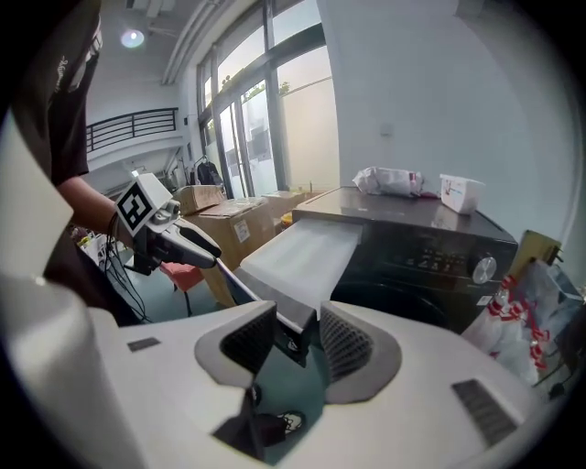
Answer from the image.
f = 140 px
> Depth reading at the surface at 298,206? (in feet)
Looks like 1.4 feet.
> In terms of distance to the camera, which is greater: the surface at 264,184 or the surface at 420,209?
The surface at 264,184.
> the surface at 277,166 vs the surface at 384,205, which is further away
the surface at 277,166
